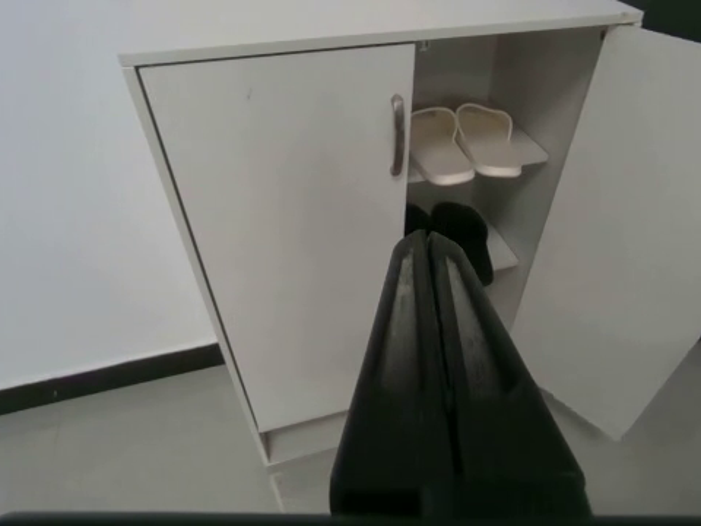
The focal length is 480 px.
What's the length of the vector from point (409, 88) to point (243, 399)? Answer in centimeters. 46.0 centimeters
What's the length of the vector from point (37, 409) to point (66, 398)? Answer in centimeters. 5.2 centimeters
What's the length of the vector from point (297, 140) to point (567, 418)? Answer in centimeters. 77.9 centimeters
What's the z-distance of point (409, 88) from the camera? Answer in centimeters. 43.2 centimeters
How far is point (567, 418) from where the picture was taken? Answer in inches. 35.4 inches
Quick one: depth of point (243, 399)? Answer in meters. 0.663 meters
